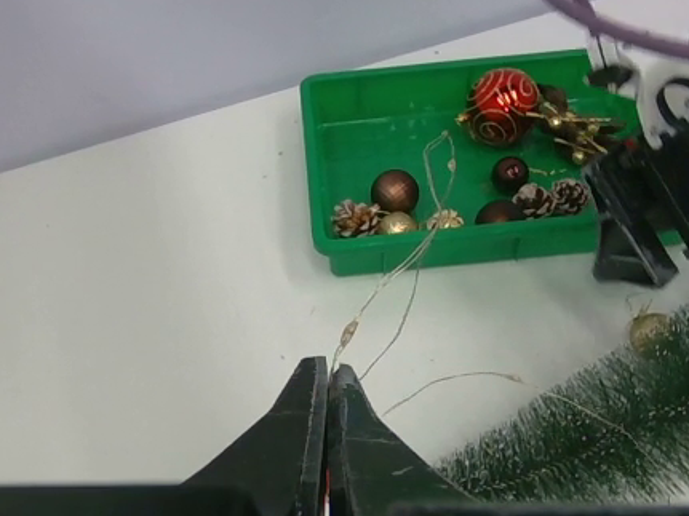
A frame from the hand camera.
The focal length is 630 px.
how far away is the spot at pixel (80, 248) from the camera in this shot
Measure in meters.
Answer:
0.634 meters
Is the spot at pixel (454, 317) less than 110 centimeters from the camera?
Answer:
yes
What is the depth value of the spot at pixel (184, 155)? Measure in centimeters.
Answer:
71.1 centimeters
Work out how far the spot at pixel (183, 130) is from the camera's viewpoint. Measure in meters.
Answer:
0.739 meters
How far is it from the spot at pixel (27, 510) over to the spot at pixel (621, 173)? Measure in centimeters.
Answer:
45.0 centimeters
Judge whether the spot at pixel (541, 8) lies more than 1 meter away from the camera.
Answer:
no
